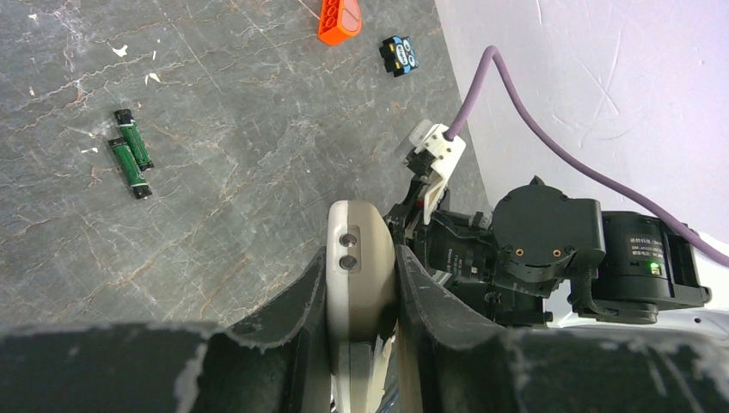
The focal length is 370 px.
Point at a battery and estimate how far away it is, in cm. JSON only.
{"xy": [127, 125], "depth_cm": 25.0}
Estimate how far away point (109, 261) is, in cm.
23.9
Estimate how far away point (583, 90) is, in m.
0.656
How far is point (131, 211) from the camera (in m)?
0.253
